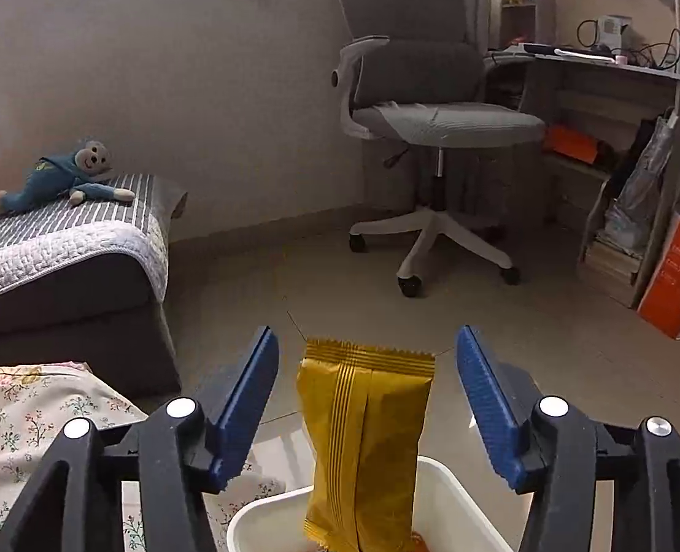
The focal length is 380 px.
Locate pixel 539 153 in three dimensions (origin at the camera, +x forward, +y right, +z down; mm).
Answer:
(1237, 754, -456)

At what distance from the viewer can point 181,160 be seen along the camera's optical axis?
109.5 cm

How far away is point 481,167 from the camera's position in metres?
1.325

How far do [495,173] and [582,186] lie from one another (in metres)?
0.399

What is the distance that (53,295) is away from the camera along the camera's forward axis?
0.516m

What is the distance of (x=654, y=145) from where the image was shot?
666 millimetres

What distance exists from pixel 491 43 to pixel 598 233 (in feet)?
2.630

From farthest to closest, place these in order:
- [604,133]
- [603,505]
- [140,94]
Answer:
[604,133] > [140,94] > [603,505]

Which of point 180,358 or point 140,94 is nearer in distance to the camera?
point 180,358

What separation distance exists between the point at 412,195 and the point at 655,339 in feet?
3.204

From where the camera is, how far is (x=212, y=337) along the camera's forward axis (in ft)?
2.985

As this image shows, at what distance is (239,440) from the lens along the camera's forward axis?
81 mm

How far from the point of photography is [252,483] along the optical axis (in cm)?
42.2

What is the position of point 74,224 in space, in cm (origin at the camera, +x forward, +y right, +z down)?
(57.7, -49.8, -8.2)

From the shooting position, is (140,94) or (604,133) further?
(604,133)

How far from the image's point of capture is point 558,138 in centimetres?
116.0

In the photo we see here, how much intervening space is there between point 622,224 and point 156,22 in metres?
1.517

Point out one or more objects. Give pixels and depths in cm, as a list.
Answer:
- white bin [474, 522]: 27.4 cm
